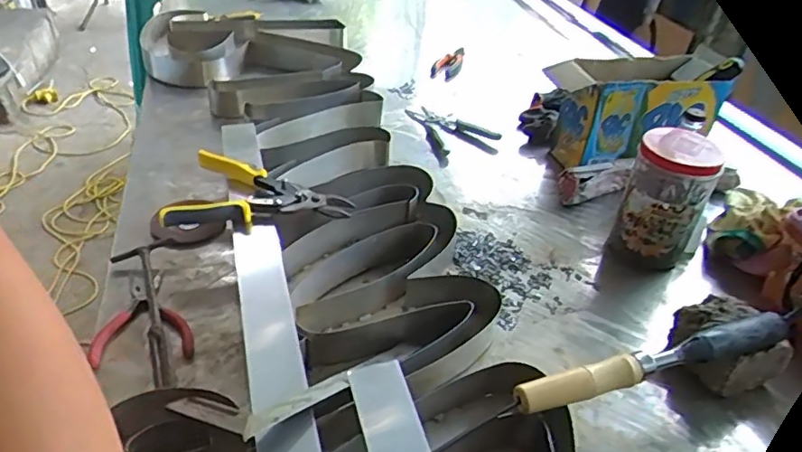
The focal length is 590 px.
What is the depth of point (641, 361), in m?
0.563
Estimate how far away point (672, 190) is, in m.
0.766
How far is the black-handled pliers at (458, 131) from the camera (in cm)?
111.2
